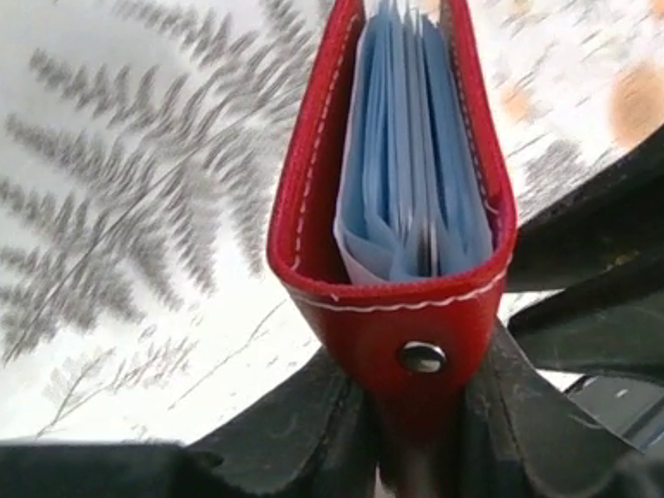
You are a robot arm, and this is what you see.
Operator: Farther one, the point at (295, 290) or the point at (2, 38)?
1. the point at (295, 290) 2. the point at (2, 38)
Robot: 2
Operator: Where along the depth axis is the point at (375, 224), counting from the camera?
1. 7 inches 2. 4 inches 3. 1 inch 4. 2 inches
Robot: 2
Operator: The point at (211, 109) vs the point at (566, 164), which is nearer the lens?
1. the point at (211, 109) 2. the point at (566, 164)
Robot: 1
